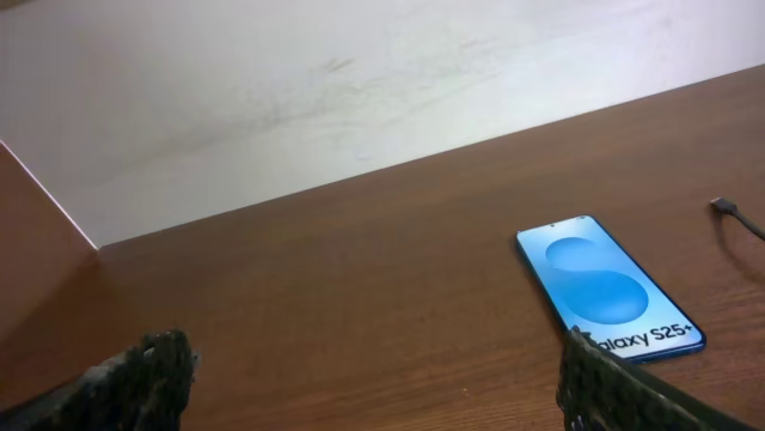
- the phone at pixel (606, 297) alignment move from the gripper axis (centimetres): 16.7 to the right and 10.9 down
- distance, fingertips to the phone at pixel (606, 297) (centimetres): 25.7
